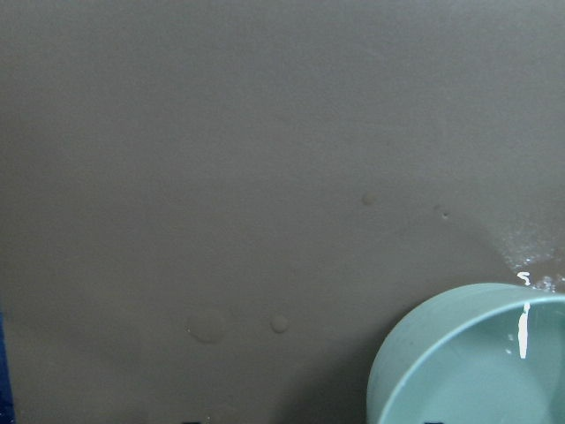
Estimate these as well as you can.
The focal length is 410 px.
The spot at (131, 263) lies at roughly 0.165 metres from the camera.
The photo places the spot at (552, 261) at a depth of 0.177 metres.
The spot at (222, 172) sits 0.162 metres from the camera.
